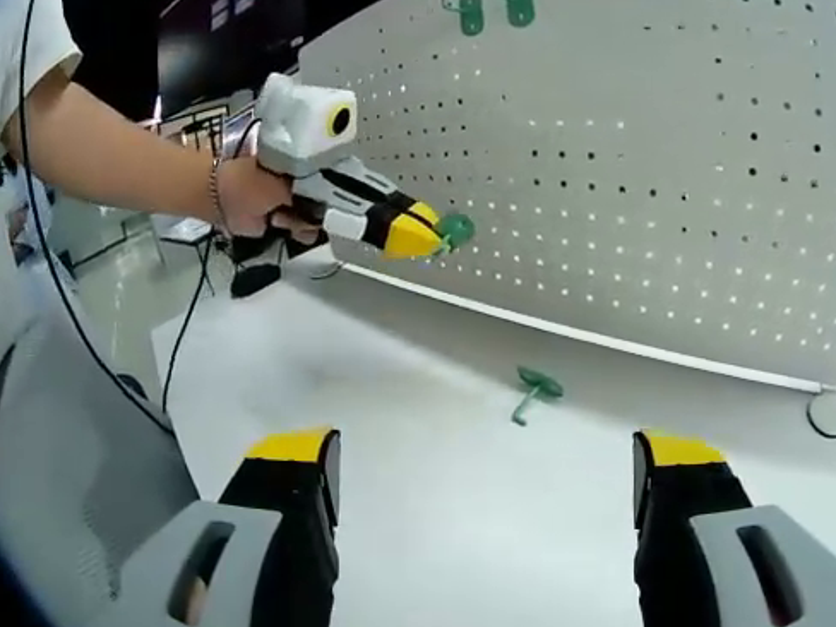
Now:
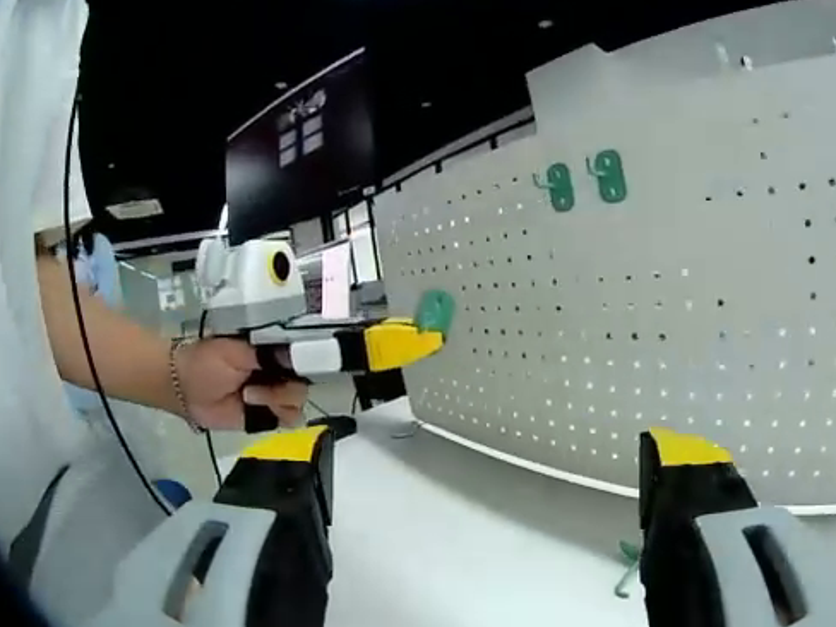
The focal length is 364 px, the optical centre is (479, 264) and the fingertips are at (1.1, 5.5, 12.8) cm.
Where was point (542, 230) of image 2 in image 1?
[451, 54]
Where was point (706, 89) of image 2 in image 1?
out of view
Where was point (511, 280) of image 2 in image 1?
[420, 103]
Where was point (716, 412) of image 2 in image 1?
[643, 271]
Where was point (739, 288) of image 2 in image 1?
[669, 142]
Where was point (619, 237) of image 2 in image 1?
[530, 65]
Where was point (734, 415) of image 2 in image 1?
[661, 277]
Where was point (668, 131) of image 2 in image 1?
out of view
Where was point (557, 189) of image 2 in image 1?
[467, 14]
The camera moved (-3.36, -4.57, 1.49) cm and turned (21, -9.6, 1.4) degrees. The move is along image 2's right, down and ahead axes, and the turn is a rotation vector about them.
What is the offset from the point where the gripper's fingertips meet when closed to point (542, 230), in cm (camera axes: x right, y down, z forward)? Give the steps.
Same point in image 1: (451, 54)
Lens distortion: too large to triangulate
Depth ≈ 34.1 cm
Right of the camera ≈ 6.0 cm
Down from the camera ≈ -3.3 cm
From the fingertips = (right, down, depth) - fingertips = (6.0, -3.3, 34.1) - (1.1, 5.5, 12.8) = (4.9, -8.8, 21.3) cm
If I closed now, would that point be between the fingertips? no
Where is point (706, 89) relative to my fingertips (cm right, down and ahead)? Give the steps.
Same point in image 1: out of view, so can't triangulate
Depth ≈ 21.1 cm
Right of the camera ≈ 17.1 cm
Down from the camera ≈ -13.2 cm
From the fingertips = (right, down, depth) - fingertips = (17.1, -13.2, 21.1) - (1.1, 5.5, 12.8) = (16.0, -18.7, 8.3) cm
If I closed now, would that point be between the fingertips? no
